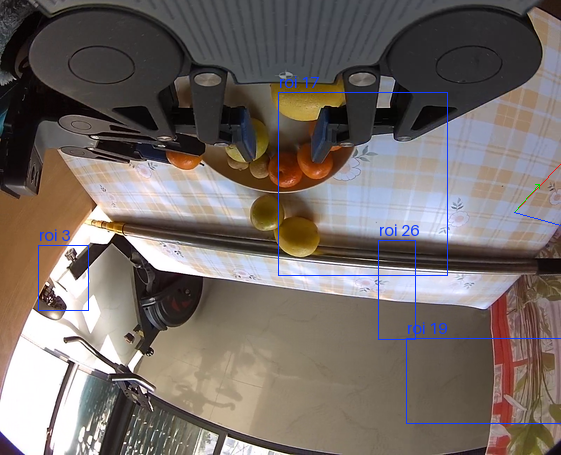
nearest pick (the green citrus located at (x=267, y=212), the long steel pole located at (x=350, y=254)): The green citrus
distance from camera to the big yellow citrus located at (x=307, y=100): 19 cm
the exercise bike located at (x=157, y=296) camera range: 116 cm
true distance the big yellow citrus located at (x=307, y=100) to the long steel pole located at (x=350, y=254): 27 cm
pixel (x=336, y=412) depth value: 107 cm
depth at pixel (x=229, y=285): 170 cm
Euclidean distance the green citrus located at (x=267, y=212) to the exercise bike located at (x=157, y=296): 110 cm
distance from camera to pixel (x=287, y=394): 118 cm
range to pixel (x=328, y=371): 124 cm
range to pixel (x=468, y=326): 120 cm
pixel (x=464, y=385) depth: 98 cm
